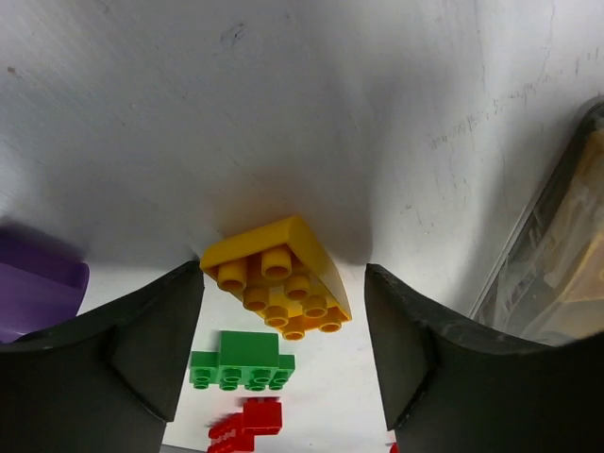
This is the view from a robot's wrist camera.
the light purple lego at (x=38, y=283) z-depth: 116 millimeters
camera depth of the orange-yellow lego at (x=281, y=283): 128 millimeters
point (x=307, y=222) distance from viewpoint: 133 millimeters
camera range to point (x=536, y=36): 86 millimeters
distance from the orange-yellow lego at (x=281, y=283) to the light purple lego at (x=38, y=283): 78 millimeters
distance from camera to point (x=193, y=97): 93 millimeters
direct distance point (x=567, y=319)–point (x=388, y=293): 57 millimeters
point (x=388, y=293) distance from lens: 108 millimeters
